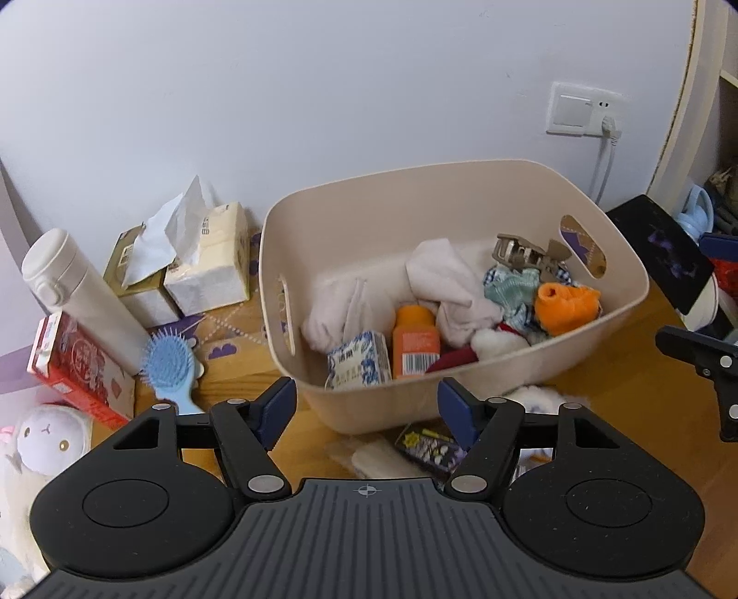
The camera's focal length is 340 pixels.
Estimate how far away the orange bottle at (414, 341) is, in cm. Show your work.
Physical size ≈ 3.9 cm
Endpoints: (391, 341), (441, 341)
Size in the image = 441 - 391 = 50 px
Depth = focal length · physical size / size in the image = 340 · 3.9 / 50 = 26.5 cm
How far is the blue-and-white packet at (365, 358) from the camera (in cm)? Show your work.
Physical size ≈ 4.9 cm
Endpoints: (328, 365), (388, 355)
Size in the image = √((388 - 328)² + (365 - 355)²) = 61 px
Depth = focal length · physical size / size in the image = 340 · 4.9 / 61 = 27.3 cm
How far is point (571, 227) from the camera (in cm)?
30.0
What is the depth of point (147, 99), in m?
0.268
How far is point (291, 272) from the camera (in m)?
0.319
